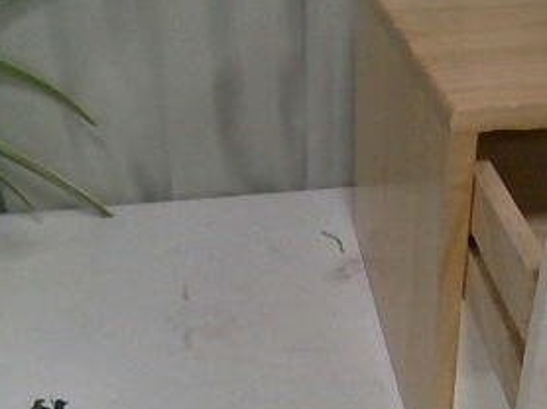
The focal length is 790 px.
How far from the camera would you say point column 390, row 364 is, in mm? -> Close to 493 millimeters.
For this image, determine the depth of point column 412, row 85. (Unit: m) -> Maybe 0.379 meters.
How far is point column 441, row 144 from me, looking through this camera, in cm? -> That's 32.8 centimeters.
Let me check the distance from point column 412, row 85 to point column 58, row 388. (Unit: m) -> Just about 0.283 meters.
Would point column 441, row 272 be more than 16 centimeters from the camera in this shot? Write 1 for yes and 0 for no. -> 1
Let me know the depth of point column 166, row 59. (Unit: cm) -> The depth is 60.9 centimeters.
